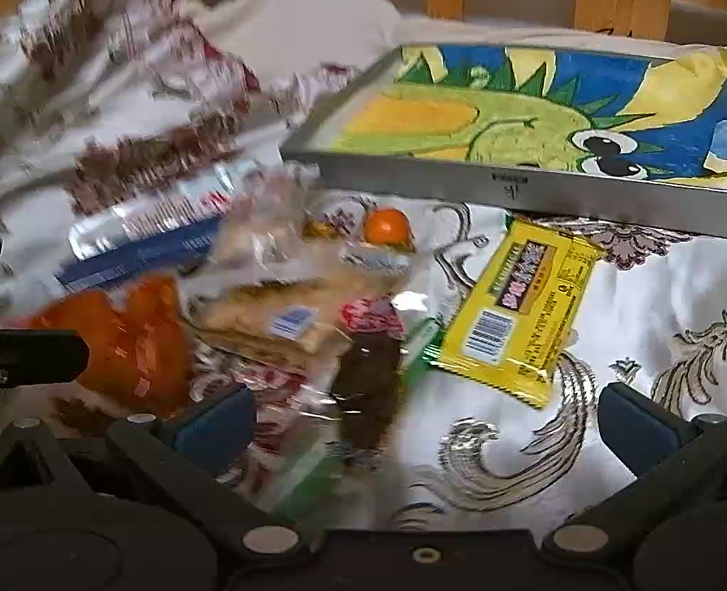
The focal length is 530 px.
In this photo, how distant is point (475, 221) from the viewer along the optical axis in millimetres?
343

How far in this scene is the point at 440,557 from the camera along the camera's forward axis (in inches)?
2.22

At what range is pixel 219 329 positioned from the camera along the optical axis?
24.8 cm

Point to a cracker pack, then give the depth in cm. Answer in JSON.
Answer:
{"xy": [272, 317], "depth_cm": 24.0}

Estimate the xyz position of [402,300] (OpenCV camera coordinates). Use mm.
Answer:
(19, 3, 259)

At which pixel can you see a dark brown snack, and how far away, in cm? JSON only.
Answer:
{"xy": [371, 380], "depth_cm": 21.2}

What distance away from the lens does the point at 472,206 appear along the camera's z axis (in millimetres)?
353

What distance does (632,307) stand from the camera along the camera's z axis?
24.6cm

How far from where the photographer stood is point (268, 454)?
219 mm

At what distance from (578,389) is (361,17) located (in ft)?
1.734

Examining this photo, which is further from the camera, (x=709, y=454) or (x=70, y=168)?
(x=70, y=168)

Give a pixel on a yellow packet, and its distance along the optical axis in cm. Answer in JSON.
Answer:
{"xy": [520, 309], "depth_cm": 24.1}

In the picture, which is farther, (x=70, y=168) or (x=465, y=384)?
(x=70, y=168)

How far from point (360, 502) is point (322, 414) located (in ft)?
0.126

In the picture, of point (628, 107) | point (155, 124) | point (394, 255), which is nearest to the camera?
point (394, 255)

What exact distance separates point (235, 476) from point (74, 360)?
8.4cm

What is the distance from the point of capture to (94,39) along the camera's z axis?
1.775 feet

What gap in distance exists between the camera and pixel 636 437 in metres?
0.104

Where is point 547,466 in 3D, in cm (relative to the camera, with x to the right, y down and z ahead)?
(7.2, 7.0, 19.6)

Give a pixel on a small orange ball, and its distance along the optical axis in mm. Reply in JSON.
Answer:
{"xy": [387, 225], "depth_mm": 317}

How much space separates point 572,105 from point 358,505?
405 millimetres
